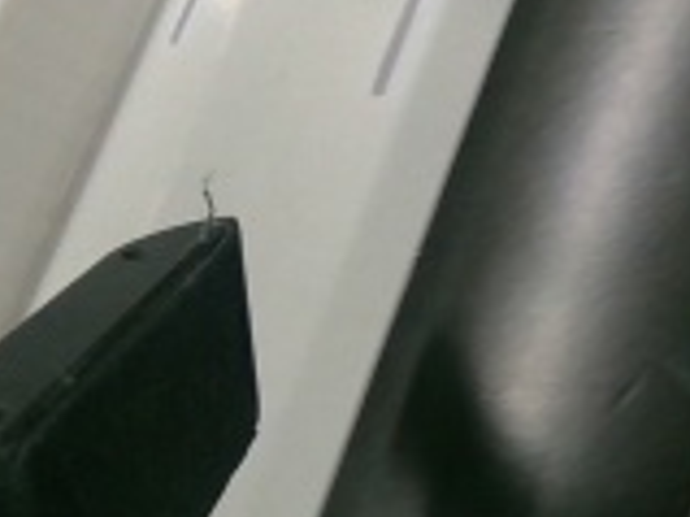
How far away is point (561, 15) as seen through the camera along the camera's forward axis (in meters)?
0.134

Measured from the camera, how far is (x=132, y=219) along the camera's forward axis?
22.9 cm

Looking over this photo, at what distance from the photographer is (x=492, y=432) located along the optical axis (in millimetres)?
126

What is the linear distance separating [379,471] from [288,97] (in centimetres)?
11.1

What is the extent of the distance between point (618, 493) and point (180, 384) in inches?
2.42

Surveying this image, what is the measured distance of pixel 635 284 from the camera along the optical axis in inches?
4.82

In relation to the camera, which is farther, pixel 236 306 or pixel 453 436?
pixel 453 436

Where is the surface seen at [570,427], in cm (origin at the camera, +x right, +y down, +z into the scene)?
(3.0, 2.2, 12.2)

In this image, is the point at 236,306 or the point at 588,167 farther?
the point at 588,167

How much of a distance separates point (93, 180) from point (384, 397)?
0.408 ft

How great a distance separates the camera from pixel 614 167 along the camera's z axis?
0.415ft

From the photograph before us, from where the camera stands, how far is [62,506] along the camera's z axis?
0.235 feet

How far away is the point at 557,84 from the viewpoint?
13.2cm

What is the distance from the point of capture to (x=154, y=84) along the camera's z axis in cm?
23.5

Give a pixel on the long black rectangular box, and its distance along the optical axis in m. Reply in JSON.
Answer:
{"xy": [618, 249], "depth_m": 0.124}

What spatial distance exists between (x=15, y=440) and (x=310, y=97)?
0.158m

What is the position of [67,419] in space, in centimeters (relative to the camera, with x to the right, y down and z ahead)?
(-1.8, 1.1, 7.1)

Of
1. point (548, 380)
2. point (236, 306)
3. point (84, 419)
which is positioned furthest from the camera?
point (548, 380)
